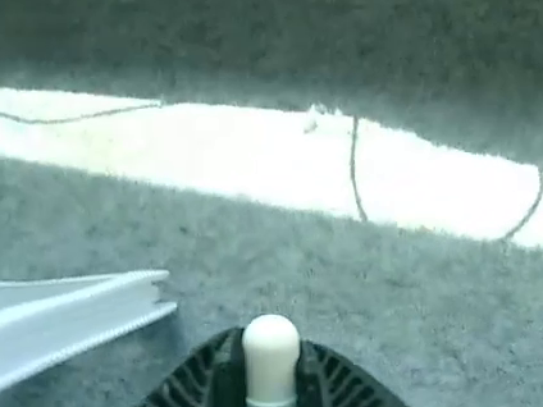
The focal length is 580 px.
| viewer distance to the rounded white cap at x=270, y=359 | 0.119 m. |
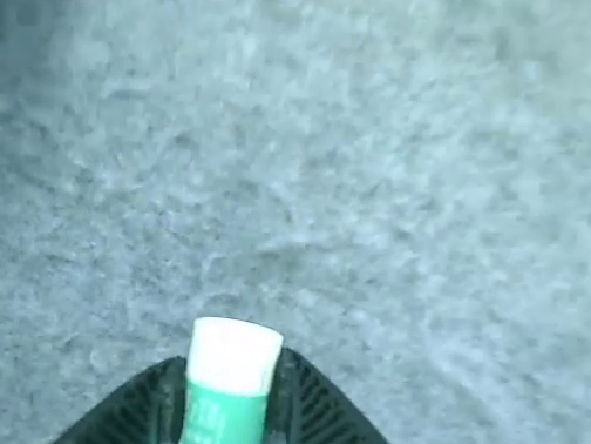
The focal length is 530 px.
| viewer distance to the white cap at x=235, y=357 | 0.115 m. |
